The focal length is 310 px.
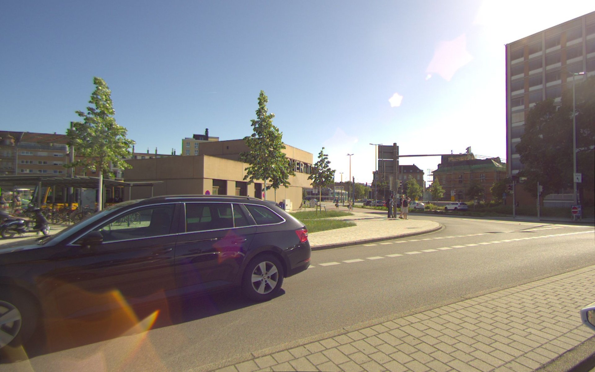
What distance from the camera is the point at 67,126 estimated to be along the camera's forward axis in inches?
432

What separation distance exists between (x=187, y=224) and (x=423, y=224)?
13896mm

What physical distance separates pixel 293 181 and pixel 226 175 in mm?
13310

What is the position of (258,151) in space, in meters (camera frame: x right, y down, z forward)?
(-1.79, -1.53, 13.24)

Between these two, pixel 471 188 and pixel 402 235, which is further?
pixel 471 188

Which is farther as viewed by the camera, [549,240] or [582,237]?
[582,237]

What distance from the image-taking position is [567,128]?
41856 millimetres

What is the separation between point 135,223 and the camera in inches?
142

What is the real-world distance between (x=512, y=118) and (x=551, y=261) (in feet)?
268

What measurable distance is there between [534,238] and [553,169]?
43.6 m

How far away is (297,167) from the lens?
128 feet

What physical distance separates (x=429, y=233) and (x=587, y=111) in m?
43.8

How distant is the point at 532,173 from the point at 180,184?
44620 millimetres

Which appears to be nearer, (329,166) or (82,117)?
(82,117)

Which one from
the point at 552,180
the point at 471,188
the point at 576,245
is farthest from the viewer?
the point at 471,188

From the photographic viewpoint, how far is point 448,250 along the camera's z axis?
835 cm

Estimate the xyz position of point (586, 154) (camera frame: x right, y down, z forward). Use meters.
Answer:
(36.31, -4.07, 38.65)

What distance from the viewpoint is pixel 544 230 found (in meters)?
13.5

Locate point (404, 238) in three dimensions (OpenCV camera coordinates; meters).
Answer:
(3.77, 1.73, 10.93)

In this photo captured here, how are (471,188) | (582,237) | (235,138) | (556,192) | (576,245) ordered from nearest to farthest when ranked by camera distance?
1. (576,245)
2. (582,237)
3. (235,138)
4. (471,188)
5. (556,192)

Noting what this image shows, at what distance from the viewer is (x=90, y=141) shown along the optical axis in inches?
426

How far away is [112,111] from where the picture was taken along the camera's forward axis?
1188cm

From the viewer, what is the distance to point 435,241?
9.88 meters
